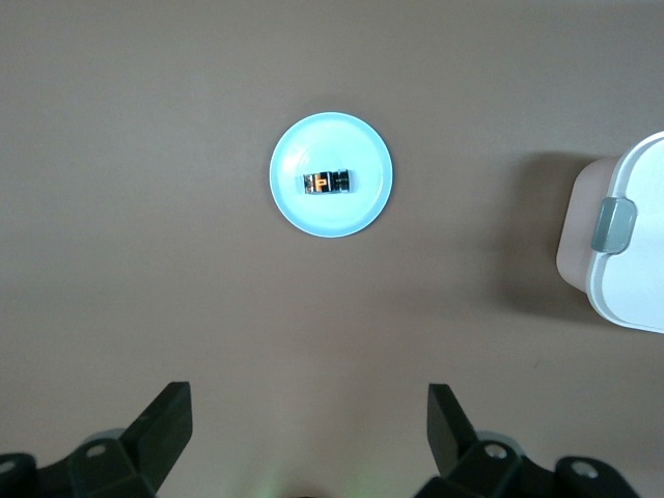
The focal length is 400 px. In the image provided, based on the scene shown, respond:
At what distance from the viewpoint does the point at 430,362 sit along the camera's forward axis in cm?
66.5

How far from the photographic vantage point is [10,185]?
2.109 ft

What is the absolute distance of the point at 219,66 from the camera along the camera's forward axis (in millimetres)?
603

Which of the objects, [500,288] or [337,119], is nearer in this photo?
[337,119]

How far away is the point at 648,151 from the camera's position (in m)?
0.454

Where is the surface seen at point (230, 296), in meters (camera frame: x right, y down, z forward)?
(-0.171, 0.070, 0.659)

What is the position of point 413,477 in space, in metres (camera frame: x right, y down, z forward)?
(0.137, 0.393, 0.700)

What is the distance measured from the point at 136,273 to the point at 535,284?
648 millimetres

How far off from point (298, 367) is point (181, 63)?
1.685 feet

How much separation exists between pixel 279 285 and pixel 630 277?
47.8 cm

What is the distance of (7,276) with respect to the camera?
2.191ft

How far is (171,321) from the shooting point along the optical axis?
2.198ft

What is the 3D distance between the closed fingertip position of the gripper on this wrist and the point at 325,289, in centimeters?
48.8

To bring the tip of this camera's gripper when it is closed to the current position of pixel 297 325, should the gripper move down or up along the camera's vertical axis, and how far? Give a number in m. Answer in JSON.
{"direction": "down", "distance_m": 0.056}

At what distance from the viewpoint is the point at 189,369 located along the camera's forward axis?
2.240ft

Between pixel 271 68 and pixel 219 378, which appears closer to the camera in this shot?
pixel 271 68

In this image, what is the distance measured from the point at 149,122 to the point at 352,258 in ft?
1.245

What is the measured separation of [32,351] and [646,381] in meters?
1.036

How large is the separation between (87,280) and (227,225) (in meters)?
0.258

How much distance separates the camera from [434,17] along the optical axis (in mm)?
582

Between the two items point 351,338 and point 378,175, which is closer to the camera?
point 378,175

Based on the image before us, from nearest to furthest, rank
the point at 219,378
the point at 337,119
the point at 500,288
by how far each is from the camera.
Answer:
the point at 337,119 < the point at 500,288 < the point at 219,378

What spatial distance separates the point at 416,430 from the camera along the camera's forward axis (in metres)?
0.685

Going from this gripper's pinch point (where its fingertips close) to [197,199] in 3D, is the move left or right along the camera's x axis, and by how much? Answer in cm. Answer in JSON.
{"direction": "left", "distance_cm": 20.8}

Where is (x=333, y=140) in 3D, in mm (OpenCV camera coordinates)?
(-3, -170, 607)

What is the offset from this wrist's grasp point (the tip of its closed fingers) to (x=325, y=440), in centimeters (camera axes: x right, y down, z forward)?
(-0.7, 26.2, 53.0)

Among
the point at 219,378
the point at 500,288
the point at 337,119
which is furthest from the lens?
the point at 219,378
